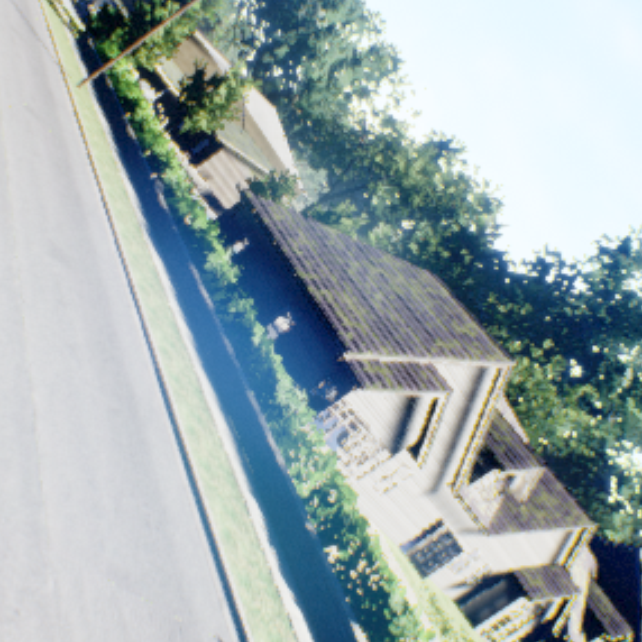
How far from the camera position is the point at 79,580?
829 centimetres

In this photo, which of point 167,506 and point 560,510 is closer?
point 167,506

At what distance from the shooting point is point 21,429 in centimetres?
910

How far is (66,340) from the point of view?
12229 millimetres

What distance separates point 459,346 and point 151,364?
12535 millimetres

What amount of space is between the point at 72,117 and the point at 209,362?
11.8m

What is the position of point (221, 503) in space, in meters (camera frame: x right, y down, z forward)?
(-1.96, 3.48, 13.98)

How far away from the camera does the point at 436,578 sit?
113ft

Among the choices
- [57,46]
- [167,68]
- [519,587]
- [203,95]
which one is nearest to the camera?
[57,46]

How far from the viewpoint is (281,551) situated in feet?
51.4

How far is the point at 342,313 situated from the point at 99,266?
9326mm

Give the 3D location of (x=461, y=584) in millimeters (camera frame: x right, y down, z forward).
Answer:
(6626, 12564, 35780)

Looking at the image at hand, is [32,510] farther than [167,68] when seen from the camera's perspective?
No

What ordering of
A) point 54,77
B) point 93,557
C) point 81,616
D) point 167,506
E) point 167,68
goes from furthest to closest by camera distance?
point 167,68 → point 54,77 → point 167,506 → point 93,557 → point 81,616

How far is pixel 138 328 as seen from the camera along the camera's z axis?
54.5 ft

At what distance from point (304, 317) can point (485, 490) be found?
1297cm

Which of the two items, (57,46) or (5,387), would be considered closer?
(5,387)

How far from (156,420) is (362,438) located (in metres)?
13.0

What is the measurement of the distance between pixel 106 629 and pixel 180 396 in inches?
314

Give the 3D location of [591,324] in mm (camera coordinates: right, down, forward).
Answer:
(28208, 109, 77209)

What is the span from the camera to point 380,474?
27593mm

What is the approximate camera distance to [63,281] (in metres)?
13.9

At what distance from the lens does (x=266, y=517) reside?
16.2m
